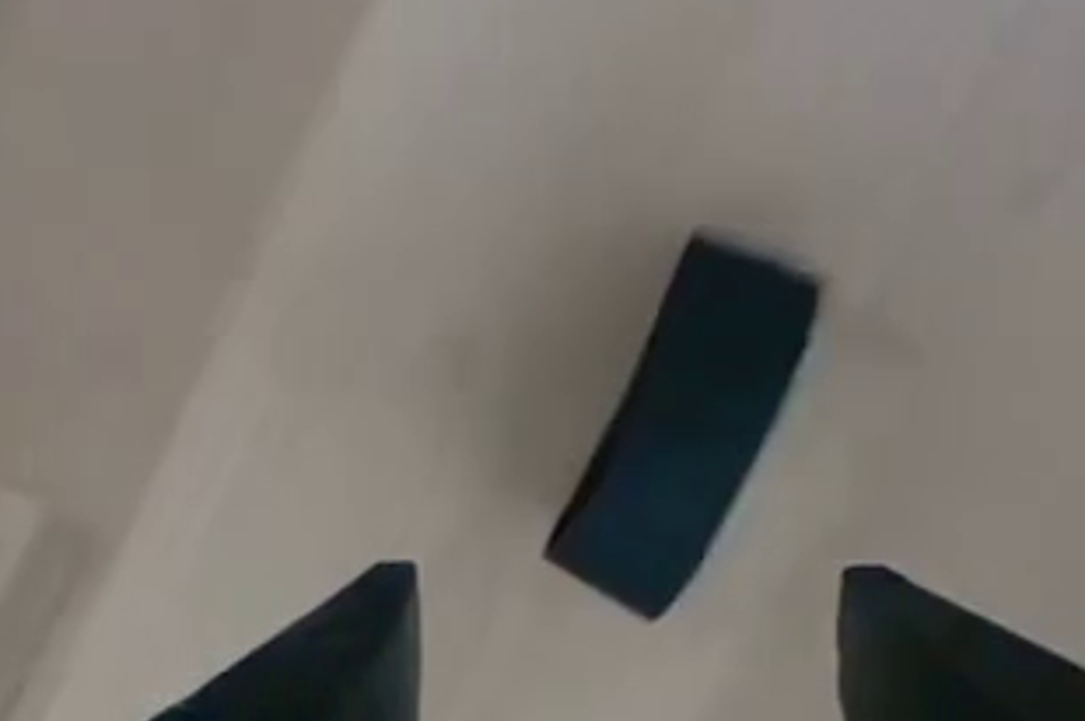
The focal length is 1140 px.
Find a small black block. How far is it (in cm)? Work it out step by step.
Position in the image: (631, 540)
Edge pixels: (608, 594), (764, 261)
Size in pixels = √((764 - 608)² + (594 - 261)²) = 368 px
Real size ≈ 5.1 cm
Depth = focal length × real size / size in pixels = 1140 × 5.1 / 368 = 15.8 cm
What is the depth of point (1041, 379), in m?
0.159
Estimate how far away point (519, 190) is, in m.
0.159
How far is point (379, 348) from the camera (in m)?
0.166
